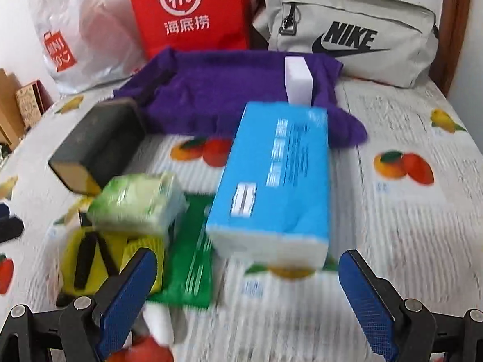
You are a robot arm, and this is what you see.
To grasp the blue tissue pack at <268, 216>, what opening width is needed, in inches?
3.3
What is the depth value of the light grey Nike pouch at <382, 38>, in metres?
0.337
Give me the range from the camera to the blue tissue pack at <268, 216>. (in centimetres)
17.0
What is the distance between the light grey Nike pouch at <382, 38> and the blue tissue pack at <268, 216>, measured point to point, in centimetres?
38.5
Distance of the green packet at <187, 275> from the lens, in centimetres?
18.7
